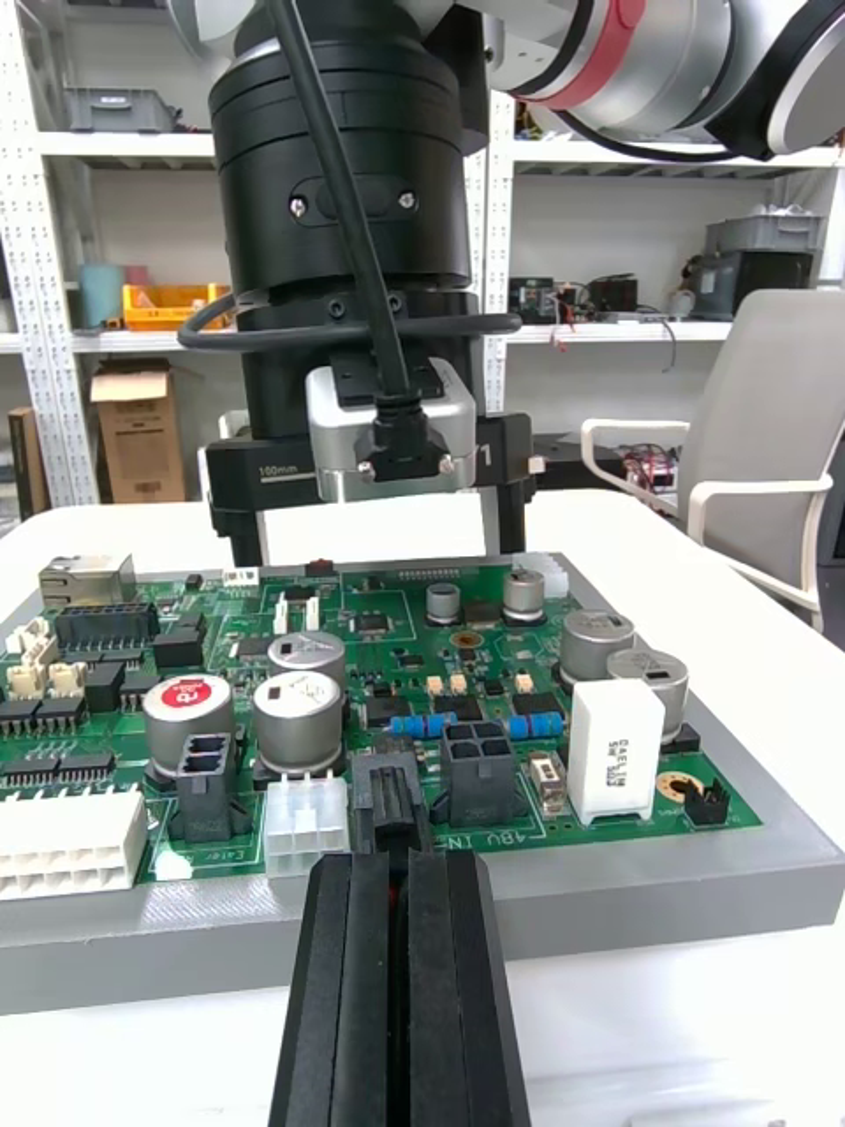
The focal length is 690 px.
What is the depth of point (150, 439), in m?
2.393
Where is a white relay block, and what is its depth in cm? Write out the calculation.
Position in the image: (615, 749)
Opposite edges: (612, 814), (620, 680)
Span in the image = sqrt((620 - 612)^2 + (814 - 680)^2) = 134 px
True span ≈ 2.7 cm
Depth = focal length * true span / span in the image = 690 * 2.7 / 134 = 13.9 cm
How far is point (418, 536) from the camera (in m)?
0.726
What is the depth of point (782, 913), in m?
0.130
